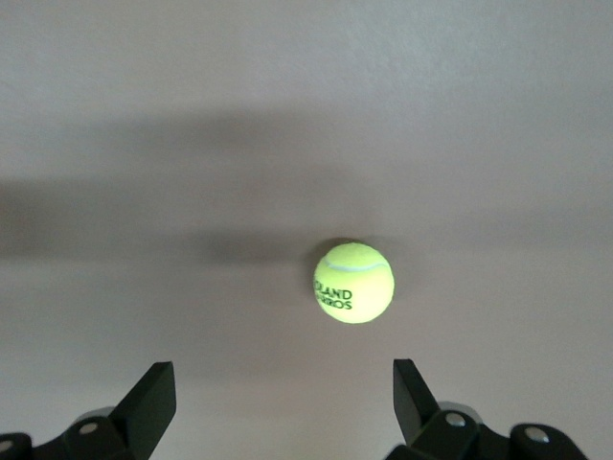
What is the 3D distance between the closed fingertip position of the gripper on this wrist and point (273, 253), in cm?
18.9

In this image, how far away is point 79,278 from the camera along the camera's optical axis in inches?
14.20

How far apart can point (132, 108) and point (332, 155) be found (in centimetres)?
16.9

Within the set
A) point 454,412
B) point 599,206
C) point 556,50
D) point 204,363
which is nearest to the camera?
point 454,412

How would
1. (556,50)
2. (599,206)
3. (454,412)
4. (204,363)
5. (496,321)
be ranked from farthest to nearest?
(204,363), (496,321), (599,206), (556,50), (454,412)

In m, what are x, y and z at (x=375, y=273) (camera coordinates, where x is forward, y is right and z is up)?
(0.298, 0.054, -0.034)

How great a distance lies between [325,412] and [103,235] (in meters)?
0.301

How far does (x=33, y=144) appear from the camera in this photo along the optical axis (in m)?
0.313

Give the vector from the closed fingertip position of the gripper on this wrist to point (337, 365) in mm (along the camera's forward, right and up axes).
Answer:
(230, 41, -83)

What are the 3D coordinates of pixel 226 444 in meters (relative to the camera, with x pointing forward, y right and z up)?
(0.440, -0.099, -0.255)

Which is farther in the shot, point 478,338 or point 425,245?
point 478,338

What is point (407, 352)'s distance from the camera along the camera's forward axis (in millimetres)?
385

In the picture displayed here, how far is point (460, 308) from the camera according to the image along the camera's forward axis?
0.365m

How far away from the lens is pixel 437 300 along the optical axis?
14.26 inches

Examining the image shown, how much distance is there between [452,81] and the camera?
0.289m

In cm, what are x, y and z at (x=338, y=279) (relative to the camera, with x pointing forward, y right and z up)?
(29.9, 2.4, -3.8)

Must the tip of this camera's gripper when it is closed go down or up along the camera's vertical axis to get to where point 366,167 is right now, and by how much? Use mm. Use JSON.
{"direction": "up", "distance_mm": 114}

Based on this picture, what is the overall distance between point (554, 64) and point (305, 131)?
7.85 inches

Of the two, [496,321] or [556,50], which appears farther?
[496,321]

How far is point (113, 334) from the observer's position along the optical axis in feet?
1.262

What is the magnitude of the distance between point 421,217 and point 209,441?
360 mm

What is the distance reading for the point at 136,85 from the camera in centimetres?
29.5

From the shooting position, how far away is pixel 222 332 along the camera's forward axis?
1.250 ft

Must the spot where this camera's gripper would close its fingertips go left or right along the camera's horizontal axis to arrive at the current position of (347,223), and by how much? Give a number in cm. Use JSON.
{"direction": "right", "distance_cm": 4.5}

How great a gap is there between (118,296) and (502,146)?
1.251 ft

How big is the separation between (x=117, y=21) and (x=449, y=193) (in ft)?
0.982

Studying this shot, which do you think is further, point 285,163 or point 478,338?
point 478,338
